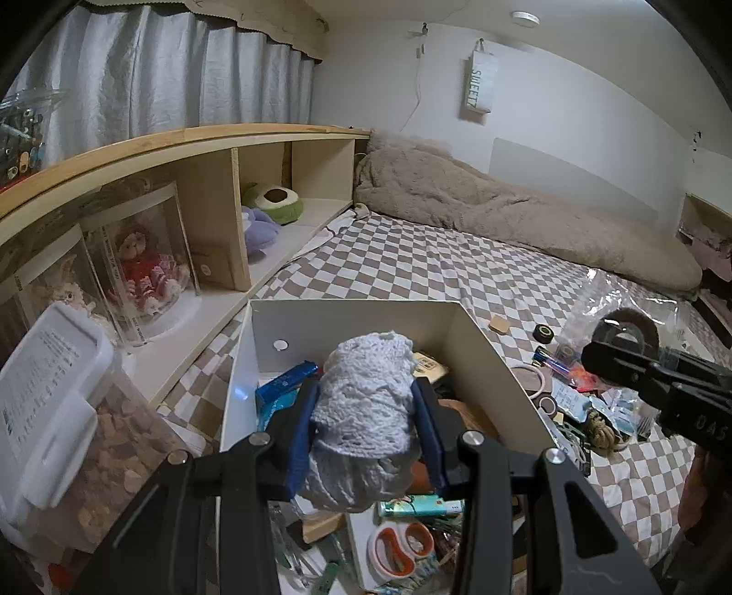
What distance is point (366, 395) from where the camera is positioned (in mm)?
97

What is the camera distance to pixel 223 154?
1.059ft

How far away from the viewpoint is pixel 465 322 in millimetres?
335

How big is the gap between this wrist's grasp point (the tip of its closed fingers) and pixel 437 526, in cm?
17.8

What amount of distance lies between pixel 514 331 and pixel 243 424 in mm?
535

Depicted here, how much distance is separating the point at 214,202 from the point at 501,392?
46.7 centimetres

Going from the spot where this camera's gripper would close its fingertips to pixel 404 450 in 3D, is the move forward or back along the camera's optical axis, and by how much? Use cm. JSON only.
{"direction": "back", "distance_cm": 4.1}

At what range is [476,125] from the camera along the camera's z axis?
3.270 ft

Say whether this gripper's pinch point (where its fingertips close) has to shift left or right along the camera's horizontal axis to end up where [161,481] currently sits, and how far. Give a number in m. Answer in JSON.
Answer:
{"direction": "left", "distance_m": 0.055}

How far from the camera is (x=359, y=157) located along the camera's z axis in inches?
40.78

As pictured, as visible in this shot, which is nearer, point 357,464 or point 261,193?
point 357,464

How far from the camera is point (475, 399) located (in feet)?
1.015

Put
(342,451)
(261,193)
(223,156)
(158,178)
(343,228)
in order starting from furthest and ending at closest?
1. (343,228)
2. (261,193)
3. (223,156)
4. (158,178)
5. (342,451)

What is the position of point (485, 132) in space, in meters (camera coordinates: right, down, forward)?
(0.561, -0.833, 1.006)

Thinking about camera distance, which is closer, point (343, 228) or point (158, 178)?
point (158, 178)

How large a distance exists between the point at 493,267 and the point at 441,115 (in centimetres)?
80.3

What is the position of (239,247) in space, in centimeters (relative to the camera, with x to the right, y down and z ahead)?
(-20.1, -10.8, 41.5)

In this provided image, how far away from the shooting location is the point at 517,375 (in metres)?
0.407

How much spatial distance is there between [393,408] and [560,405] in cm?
40.3

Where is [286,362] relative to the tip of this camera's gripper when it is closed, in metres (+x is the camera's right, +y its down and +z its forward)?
(-0.099, 0.027, 0.219)

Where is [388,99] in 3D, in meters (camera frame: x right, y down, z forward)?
(0.114, -0.990, 1.016)

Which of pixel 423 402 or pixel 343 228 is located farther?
pixel 343 228

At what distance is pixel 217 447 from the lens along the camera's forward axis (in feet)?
0.846

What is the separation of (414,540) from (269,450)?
211mm

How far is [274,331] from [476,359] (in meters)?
0.242

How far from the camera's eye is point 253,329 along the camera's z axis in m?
0.315

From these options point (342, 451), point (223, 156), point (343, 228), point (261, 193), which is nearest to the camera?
point (342, 451)
